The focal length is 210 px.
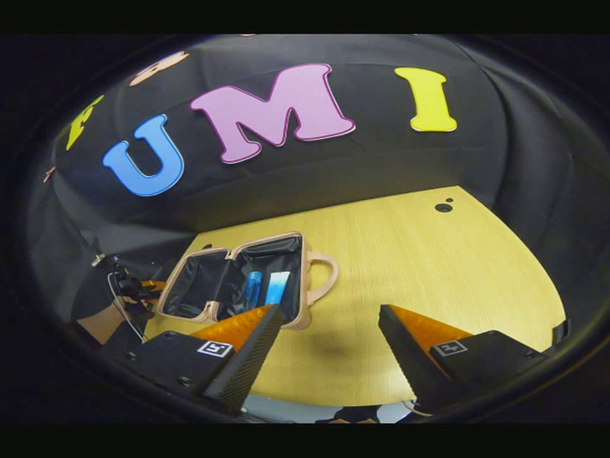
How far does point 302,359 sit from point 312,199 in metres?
0.508

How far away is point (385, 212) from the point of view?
57.3 centimetres

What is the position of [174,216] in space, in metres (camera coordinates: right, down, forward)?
(-0.485, -0.055, 0.627)

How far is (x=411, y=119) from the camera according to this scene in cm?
41.5

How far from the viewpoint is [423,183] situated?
0.583m

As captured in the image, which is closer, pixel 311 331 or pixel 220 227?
pixel 311 331

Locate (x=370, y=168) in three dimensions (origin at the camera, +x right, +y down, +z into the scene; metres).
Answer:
(0.189, -0.206, 0.547)

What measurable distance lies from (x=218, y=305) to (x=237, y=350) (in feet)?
1.273

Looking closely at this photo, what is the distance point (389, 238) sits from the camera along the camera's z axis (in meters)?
0.485

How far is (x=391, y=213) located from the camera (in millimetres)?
561

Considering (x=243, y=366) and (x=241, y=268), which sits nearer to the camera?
(x=243, y=366)

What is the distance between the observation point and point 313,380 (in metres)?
0.256

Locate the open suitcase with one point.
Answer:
(222, 292)

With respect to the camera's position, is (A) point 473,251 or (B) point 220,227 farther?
(B) point 220,227

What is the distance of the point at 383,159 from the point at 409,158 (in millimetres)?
88

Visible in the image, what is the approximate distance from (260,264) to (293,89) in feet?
1.708

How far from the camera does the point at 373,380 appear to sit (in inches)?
8.90

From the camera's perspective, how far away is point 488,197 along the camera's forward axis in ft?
1.971
